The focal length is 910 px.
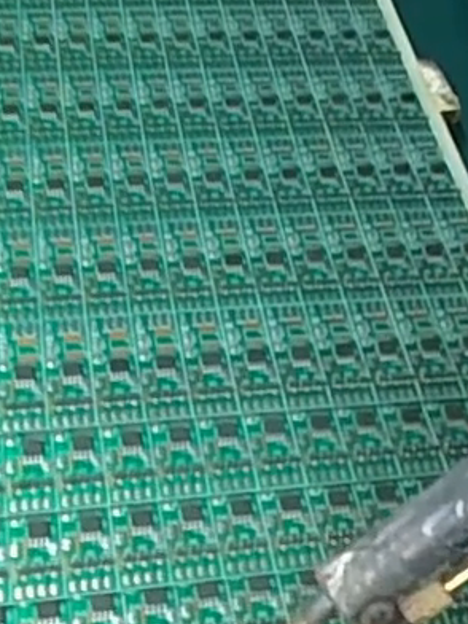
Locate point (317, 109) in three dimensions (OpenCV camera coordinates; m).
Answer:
(0.027, -0.067, 0.302)

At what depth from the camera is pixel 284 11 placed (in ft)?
1.076

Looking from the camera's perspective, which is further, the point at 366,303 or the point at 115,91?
the point at 115,91

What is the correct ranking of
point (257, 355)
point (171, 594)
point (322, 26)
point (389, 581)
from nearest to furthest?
1. point (389, 581)
2. point (171, 594)
3. point (257, 355)
4. point (322, 26)

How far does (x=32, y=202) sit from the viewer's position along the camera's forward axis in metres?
0.262

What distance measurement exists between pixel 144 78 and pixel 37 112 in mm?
39

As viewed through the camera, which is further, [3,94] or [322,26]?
[322,26]

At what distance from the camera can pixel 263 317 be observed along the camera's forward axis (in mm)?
249

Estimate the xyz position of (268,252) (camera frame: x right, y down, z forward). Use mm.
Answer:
(9, -17, 263)

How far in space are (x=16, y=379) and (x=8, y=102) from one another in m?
0.104

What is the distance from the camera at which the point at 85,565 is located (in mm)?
206

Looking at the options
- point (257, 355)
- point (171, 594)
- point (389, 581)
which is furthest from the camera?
point (257, 355)

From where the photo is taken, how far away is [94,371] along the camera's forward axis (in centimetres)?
23.1

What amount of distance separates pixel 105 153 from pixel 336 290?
0.271 feet

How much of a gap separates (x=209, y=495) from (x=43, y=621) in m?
0.048

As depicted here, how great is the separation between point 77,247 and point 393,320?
0.091 metres

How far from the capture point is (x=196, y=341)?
240 millimetres

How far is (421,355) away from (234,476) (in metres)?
0.064

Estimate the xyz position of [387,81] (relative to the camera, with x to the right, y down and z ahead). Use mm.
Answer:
(52, -79, 315)

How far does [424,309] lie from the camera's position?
0.260 m

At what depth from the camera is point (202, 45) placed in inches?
12.27

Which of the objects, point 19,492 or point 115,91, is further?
point 115,91

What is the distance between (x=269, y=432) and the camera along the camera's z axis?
0.230 metres
